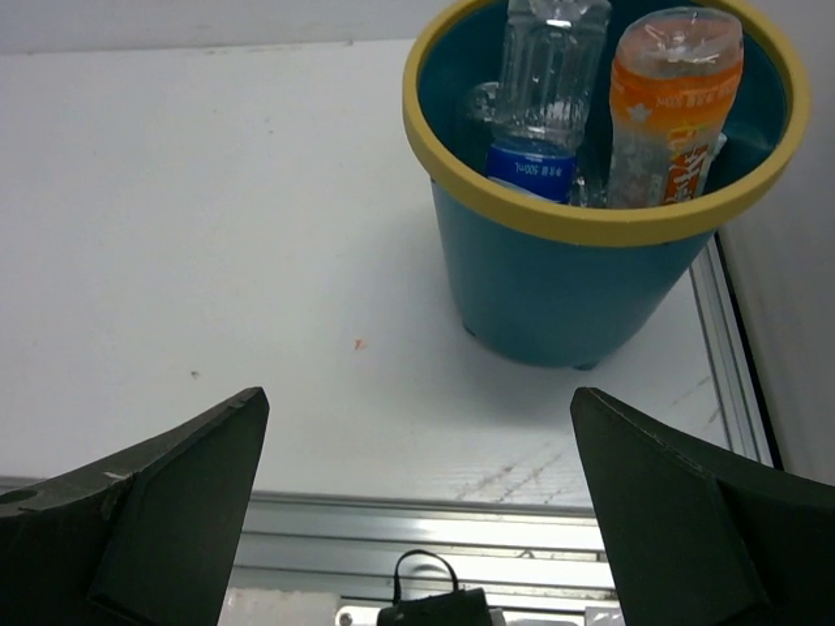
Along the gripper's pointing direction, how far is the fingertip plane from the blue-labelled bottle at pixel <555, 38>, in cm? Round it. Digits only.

26

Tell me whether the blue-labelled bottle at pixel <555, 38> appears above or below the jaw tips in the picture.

above

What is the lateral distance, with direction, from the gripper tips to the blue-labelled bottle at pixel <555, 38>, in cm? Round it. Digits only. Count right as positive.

+9

